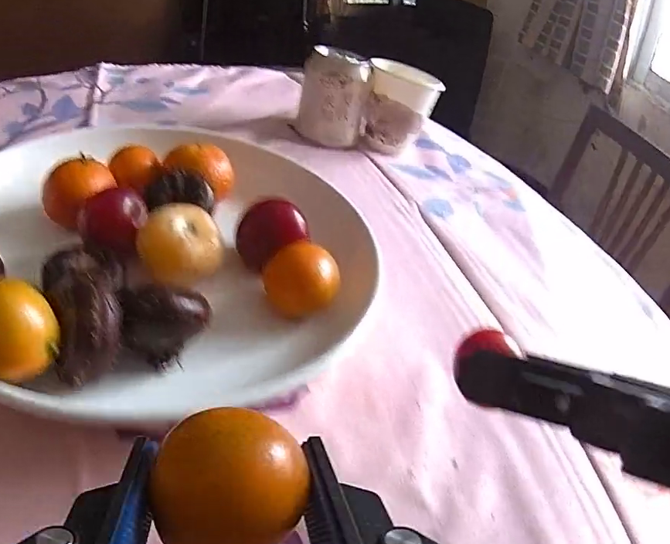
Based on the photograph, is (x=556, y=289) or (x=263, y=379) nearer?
(x=263, y=379)

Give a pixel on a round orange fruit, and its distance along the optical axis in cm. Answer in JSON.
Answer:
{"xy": [229, 486], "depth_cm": 8.7}

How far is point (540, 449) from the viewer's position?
8.94 inches

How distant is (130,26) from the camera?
0.949m

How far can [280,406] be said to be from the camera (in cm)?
20.2

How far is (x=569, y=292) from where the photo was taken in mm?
355

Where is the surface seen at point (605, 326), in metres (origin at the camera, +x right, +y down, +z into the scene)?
(0.221, 0.035, 0.338)

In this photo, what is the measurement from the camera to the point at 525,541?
182 mm

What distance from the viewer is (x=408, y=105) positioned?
441 millimetres

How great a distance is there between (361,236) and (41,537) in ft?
0.760

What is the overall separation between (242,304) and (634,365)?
0.299m

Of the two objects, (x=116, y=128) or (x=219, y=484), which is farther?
(x=116, y=128)

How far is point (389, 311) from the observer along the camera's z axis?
28.1 centimetres

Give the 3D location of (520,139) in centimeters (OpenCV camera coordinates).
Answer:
(65.3, -46.1, 151.4)

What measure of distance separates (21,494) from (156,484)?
9.5 centimetres

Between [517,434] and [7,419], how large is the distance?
24.6 centimetres

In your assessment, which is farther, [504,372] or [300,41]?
[300,41]

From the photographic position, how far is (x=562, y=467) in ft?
0.725
